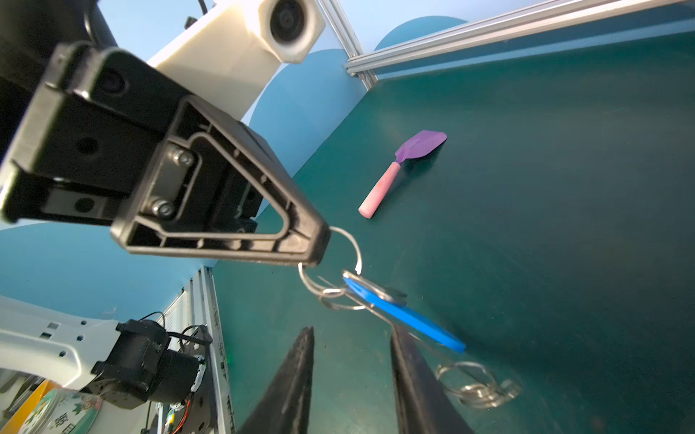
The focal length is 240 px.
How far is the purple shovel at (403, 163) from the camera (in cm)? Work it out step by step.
Physical span ≈ 19.7 cm
Edges: (358, 210), (434, 131)
Apparent span = √((434 − 358)² + (210 − 131)²) = 110 px
Depth = focal length × physical span ÷ apparent span = 240 × 19.7 ÷ 110 = 43.0 cm
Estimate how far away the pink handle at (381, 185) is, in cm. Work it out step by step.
Physical span ≈ 10.4 cm
Edges: (363, 216), (396, 162)
Apparent span = √((396 − 363)² + (216 − 162)²) = 63 px
Depth = focal length × physical span ÷ apparent span = 240 × 10.4 ÷ 63 = 39.6 cm
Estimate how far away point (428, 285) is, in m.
0.291
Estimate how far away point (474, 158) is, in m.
0.369
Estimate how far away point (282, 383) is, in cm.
6.6
